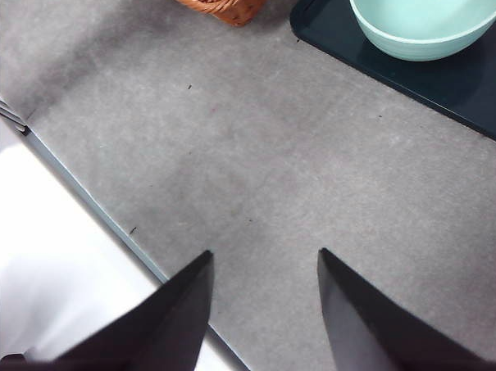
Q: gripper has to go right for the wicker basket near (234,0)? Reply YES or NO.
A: NO
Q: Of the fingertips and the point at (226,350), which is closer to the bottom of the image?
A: the point at (226,350)
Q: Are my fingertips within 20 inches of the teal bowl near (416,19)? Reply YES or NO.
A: YES
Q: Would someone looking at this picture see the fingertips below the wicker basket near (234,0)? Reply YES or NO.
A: YES
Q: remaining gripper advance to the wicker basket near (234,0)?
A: approx. 26.5 centimetres
